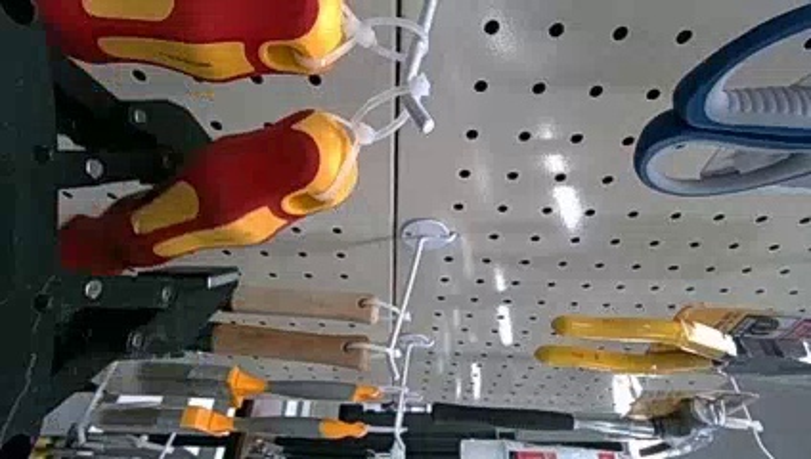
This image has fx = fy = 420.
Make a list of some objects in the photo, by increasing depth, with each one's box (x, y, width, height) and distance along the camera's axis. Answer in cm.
yellow handled pliers: [536, 316, 202, 59]; 21.6 cm
wooden handled tool: [210, 323, 159, 48]; 23.7 cm
wooden handled tool: [230, 285, 149, 40]; 25.2 cm

